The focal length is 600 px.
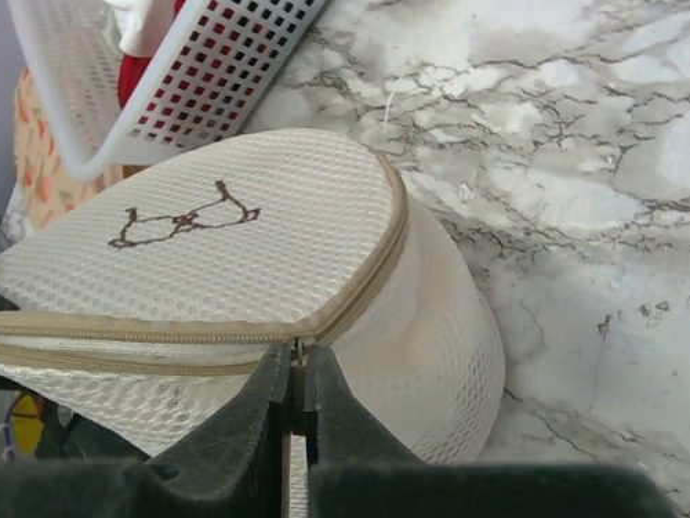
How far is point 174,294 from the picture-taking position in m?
0.181

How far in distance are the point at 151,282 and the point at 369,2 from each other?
276 mm

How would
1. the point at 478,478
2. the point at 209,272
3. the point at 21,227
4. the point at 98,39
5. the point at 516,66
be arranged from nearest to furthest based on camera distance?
the point at 478,478 → the point at 209,272 → the point at 516,66 → the point at 98,39 → the point at 21,227

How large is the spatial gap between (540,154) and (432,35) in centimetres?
10.7

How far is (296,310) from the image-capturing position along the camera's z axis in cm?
16.9

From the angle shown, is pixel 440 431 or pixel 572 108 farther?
pixel 572 108

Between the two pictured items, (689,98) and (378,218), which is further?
(689,98)

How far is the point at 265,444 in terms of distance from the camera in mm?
87

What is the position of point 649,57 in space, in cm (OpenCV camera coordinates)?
(13.4, -8.9, 26.9)

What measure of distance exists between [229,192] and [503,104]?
160 mm

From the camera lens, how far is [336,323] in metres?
0.168

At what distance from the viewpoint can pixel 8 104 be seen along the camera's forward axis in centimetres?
74.2

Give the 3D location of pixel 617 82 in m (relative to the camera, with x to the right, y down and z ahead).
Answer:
(0.124, -0.080, 0.276)

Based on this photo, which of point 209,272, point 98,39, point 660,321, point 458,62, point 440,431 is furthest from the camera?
point 98,39

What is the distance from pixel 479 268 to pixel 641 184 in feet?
0.270

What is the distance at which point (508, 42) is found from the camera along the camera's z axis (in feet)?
1.042

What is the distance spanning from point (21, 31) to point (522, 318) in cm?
47.5

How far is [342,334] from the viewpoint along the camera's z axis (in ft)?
0.557

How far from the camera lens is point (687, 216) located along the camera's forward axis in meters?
0.247

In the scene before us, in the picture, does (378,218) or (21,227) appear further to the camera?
(21,227)

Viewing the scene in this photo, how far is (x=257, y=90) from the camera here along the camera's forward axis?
0.425 m

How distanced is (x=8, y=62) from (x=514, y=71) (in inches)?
26.02

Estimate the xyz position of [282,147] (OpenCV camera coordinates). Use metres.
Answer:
(-0.026, -0.045, 0.246)
